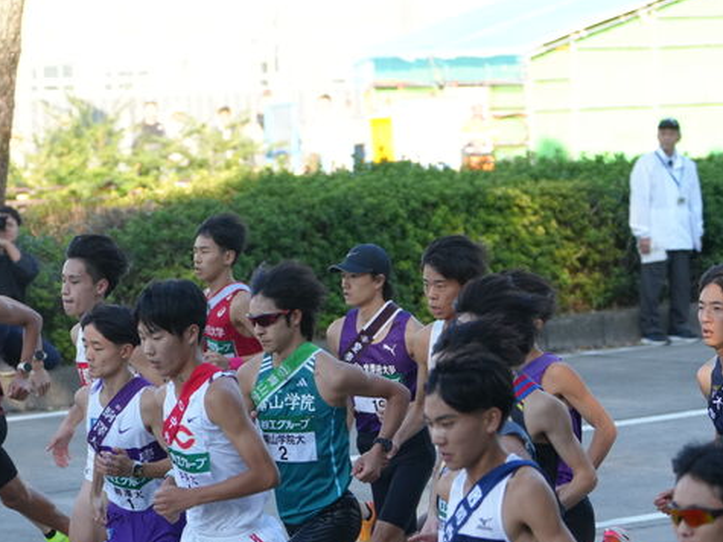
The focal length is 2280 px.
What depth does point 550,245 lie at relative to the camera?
20.8m

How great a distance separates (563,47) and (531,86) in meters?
0.79

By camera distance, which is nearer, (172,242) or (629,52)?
(172,242)

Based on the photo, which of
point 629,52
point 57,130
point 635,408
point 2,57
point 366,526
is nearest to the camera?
point 366,526

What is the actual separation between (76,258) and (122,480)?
150 centimetres

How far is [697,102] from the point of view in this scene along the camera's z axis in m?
37.8

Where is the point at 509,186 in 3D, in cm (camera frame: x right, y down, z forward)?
(133, -76, 2070)

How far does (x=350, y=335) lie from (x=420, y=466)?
2.19 ft

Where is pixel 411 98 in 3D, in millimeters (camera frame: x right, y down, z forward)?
(862, -2981, 39772)

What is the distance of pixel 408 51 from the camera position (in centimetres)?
3963

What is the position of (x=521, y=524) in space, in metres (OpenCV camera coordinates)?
(0.39, 0.61, 5.49)

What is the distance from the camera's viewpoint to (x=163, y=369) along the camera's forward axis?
708 centimetres

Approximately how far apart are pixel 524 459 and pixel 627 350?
46.5ft

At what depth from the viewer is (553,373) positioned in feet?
24.4

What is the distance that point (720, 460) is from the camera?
16.0 feet

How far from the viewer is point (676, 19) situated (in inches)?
1475

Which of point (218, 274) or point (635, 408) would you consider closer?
point (218, 274)

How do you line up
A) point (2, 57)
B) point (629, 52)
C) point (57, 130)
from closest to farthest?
point (2, 57) → point (57, 130) → point (629, 52)

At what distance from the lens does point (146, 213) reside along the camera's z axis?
1875 centimetres

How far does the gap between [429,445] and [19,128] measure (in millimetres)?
48007

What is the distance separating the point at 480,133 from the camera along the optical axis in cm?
3645

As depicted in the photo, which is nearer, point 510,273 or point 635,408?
point 510,273

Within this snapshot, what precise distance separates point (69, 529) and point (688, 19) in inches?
1147
